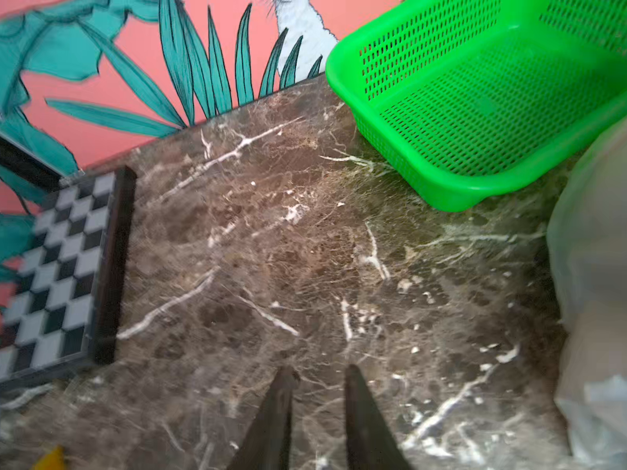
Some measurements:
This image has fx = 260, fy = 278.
The camera is separated from pixel (261, 51) by four hundred forty-one millimetres.
Between pixel (293, 303) and pixel (73, 110), the one that comes first in depth is pixel (293, 303).
distance from pixel (73, 110) to pixel (293, 303) is roughly four hundred seventy millimetres
Pixel (211, 144) has a depth from the camera of four hundred forty-two millimetres.
In camera coordinates, pixel (365, 312) has a depth of two hundred seventy-nine millimetres.
The straight-line distance between pixel (241, 232) and pixel (261, 51) is three hundred one millimetres.
